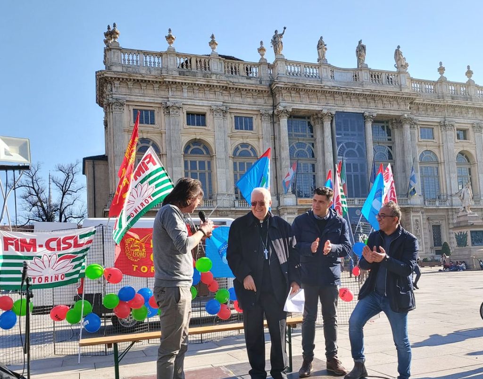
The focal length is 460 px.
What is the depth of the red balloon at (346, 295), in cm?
915.6
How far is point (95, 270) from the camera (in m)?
8.039
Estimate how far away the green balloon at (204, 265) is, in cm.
825.8
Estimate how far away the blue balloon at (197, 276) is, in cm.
825.8
